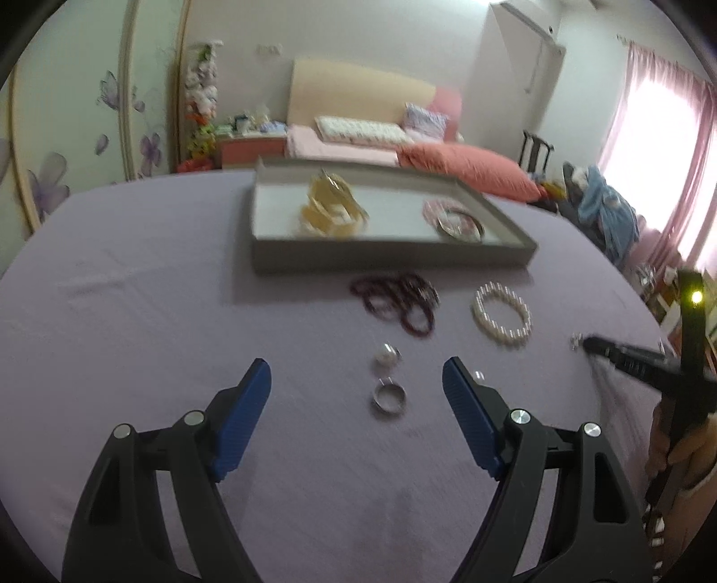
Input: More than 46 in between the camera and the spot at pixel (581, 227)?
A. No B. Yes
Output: B. Yes
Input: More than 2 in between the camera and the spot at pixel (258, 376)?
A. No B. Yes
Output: B. Yes
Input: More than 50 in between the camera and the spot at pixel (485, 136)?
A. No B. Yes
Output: B. Yes
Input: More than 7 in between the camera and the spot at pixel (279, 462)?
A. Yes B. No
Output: B. No
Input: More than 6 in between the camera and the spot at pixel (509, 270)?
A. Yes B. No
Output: A. Yes
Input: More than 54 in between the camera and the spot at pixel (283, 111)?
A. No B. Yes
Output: B. Yes
